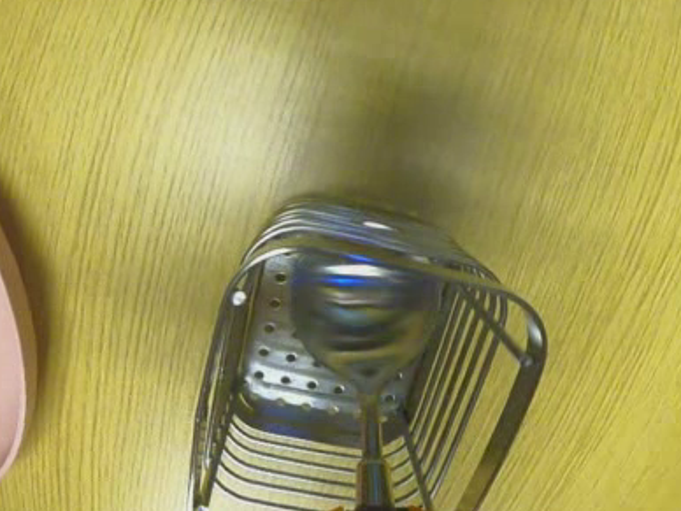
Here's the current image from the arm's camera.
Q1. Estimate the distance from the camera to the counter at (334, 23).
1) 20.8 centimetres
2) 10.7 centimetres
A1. 1

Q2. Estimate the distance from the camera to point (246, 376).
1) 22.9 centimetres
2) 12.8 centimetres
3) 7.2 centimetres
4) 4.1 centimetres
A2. 1

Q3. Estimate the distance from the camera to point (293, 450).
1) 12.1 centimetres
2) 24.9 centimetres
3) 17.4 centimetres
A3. 2

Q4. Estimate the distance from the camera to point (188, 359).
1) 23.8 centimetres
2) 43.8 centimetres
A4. 1

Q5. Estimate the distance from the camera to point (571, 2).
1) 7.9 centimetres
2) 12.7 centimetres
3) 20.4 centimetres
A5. 3

